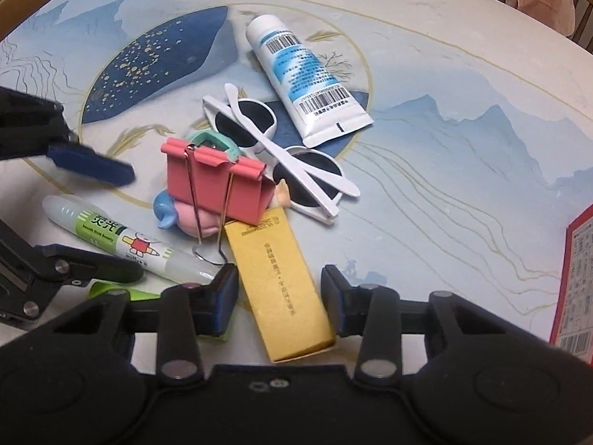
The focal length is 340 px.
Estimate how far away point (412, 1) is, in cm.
33.2
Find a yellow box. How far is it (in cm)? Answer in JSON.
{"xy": [288, 310], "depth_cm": 14.4}
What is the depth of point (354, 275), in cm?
18.4
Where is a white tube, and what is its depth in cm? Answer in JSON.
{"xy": [324, 111], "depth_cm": 22.7}
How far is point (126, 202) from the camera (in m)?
0.214
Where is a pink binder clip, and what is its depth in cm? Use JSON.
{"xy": [248, 195], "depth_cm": 15.6}
